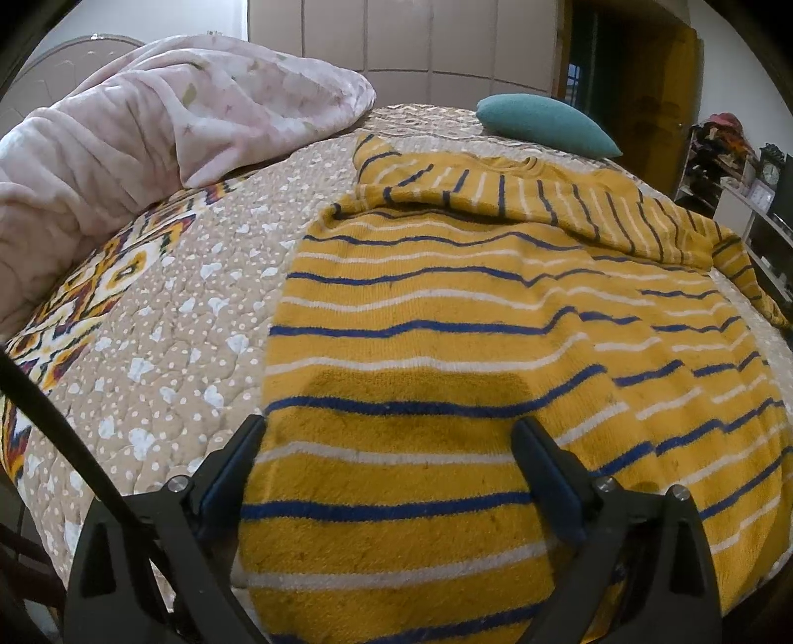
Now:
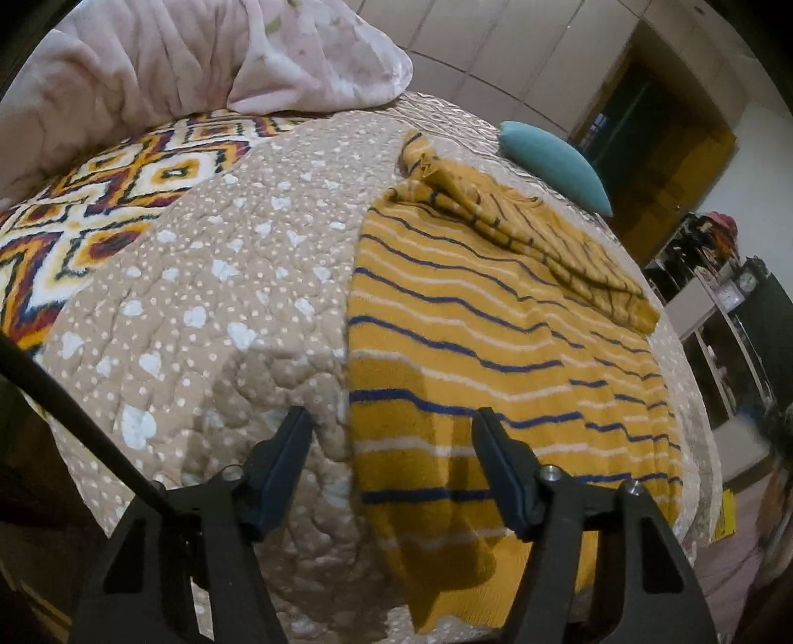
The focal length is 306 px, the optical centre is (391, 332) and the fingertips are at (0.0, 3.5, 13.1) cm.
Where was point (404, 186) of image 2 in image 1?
[350, 196]
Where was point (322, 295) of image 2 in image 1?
[235, 374]
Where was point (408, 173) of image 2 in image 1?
[358, 181]
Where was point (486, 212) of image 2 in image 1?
[459, 188]
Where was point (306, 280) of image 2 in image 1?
[219, 358]
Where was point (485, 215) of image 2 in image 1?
[458, 192]
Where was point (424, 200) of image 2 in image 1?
[379, 203]
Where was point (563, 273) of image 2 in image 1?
[585, 228]
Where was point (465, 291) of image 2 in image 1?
[435, 302]
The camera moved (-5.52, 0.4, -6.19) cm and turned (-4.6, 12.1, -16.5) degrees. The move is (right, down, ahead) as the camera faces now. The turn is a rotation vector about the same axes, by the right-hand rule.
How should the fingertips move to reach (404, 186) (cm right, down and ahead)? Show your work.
Match in image 1: (350, 196)
Lens distortion: small
Corrected for the turn = (350, 196) rotated by (4.6, -12.1, 16.5) degrees = (328, 143)
Parallax in x = 328 - 404 = -76 px
Pixels from centre = 328 - 391 = -63 px
Depth = (focal length * move right - pixels from centre * move ahead) / parallax = (306 * (-5.52) - (-63) * (-6.19)) / (-76) = (-1689.12 - 389.97) / (-76) = -2079.09 / (-76) = 27.4 cm
Right of the camera: about 1.2 cm
Down from the camera: about -14.3 cm
Offset = (right, down, depth) - fingertips = (1.2, -14.3, 27.4) - (0.0, 3.5, 13.1) = (1.2, -17.8, 14.3) cm
If I closed now, would that point be between the fingertips? no
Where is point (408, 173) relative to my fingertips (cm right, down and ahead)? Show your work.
Match in image 1: (358, 181)
Lens distortion: significant, but it mostly cancels in the depth
Corrected for the turn = (358, 181) rotated by (4.6, -12.1, 16.5) degrees = (341, 131)
Parallax in x = 341 - 408 = -67 px
Pixels from centre = 341 - 391 = -50 px
Depth = (focal length * move right - pixels from centre * move ahead) / parallax = (306 * (-5.52) - (-50) * (-6.19)) / (-67) = (-1689.12 - 309.5) / (-67) = -1998.62 / (-67) = 29.8 cm
Right of the camera: about 1.8 cm
Down from the camera: about -17.1 cm
Offset = (right, down, depth) - fingertips = (1.8, -17.1, 29.8) - (0.0, 3.5, 13.1) = (1.8, -20.6, 16.7) cm
If I closed now, would that point be between the fingertips? no
